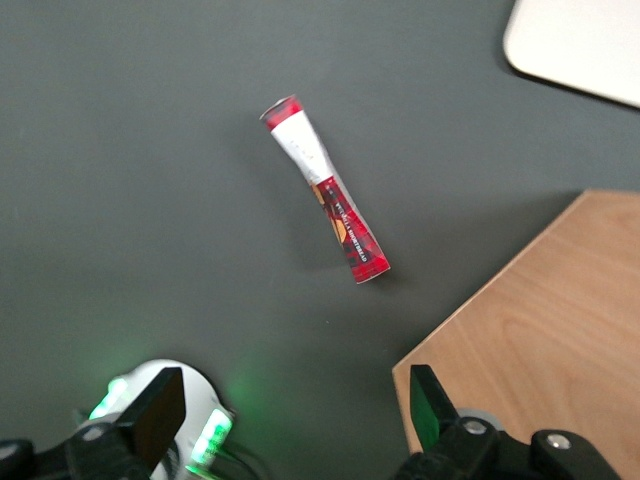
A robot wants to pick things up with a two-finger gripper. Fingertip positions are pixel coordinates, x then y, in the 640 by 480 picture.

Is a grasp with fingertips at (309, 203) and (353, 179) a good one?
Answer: Yes

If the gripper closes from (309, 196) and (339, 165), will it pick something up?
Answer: Yes

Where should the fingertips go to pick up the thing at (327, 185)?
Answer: [[311, 203], [351, 180]]

